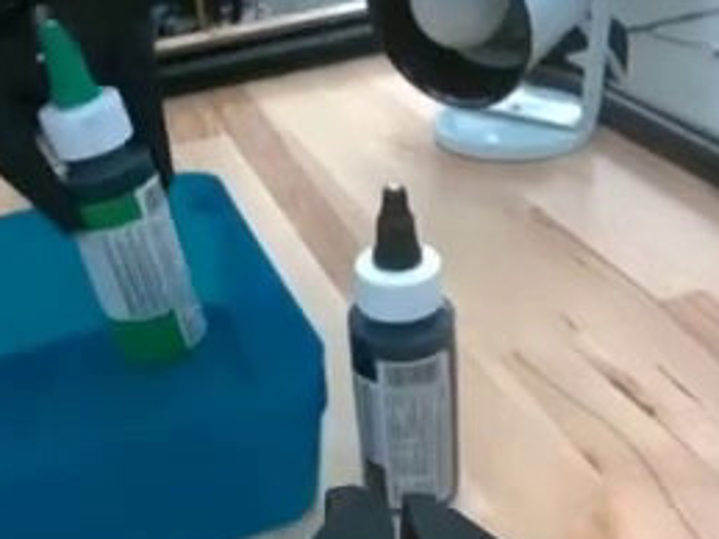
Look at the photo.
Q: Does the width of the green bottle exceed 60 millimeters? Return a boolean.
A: False
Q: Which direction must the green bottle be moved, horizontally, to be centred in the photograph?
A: Right.
